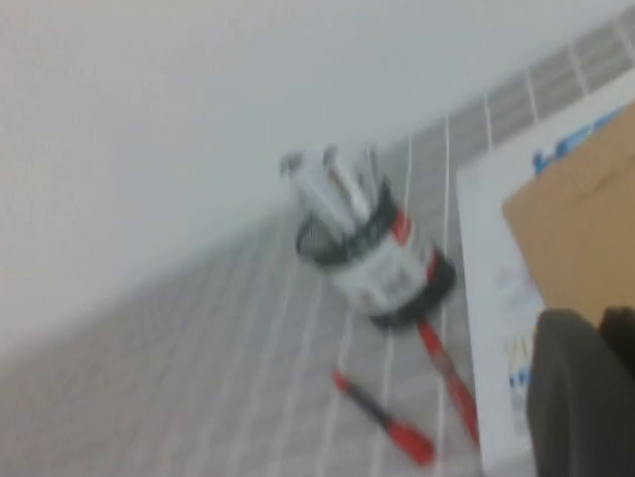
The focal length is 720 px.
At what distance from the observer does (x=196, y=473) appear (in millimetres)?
577

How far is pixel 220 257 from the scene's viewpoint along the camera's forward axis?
0.89 metres

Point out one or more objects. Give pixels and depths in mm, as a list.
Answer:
- holder (376, 256): 491 mm
- pen (385, 416): 473 mm

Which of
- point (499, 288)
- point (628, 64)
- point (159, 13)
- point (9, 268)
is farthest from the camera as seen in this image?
point (9, 268)

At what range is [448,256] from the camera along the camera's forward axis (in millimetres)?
559

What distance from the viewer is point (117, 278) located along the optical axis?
0.96 meters

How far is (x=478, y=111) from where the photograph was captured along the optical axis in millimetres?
702

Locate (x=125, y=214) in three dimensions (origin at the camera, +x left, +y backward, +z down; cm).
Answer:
(23.5, -88.6, -2.9)

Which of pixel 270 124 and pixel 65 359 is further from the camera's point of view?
pixel 65 359

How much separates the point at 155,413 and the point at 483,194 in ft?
1.28

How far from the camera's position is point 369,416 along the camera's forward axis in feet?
1.61

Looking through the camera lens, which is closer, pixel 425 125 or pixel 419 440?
pixel 419 440

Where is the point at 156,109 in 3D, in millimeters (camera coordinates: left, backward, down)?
(176, -790, -141)

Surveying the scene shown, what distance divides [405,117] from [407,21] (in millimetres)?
102

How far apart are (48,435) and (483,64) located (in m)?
0.63

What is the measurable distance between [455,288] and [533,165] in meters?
0.10

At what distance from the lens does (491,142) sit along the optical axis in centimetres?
64.3

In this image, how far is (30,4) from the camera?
73.5cm
